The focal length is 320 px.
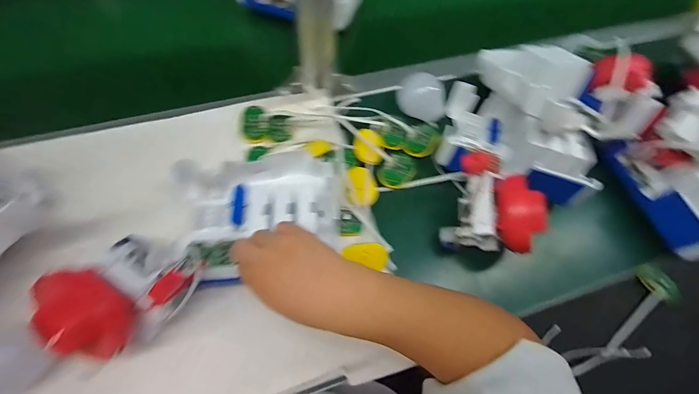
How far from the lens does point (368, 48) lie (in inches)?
35.03

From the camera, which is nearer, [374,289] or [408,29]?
[374,289]

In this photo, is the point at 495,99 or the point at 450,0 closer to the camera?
the point at 495,99

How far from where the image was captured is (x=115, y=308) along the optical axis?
0.276m

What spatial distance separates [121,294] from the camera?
278mm

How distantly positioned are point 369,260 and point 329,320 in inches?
3.71

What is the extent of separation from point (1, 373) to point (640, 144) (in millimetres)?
740

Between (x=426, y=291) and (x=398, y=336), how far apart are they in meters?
0.048

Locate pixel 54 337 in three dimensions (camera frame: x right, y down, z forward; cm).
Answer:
(-24.6, 11.7, 26.4)

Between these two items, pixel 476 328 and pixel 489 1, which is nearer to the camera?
pixel 476 328

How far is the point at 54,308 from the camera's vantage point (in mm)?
266

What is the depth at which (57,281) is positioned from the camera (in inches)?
10.57

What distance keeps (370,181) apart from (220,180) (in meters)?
0.177

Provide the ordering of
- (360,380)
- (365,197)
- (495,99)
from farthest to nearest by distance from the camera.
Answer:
(495,99) → (365,197) → (360,380)

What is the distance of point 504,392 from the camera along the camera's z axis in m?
0.227

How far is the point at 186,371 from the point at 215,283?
105 mm

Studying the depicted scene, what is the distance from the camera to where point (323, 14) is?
13.16 inches

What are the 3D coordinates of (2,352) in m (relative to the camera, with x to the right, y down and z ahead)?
(-0.302, 0.135, 0.275)

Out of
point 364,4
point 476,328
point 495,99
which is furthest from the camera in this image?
point 364,4

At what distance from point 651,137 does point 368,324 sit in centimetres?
43.6

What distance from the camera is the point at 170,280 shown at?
0.282m

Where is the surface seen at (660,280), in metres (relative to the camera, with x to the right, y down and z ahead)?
(0.495, 0.132, 0.503)

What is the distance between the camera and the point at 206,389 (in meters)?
0.349
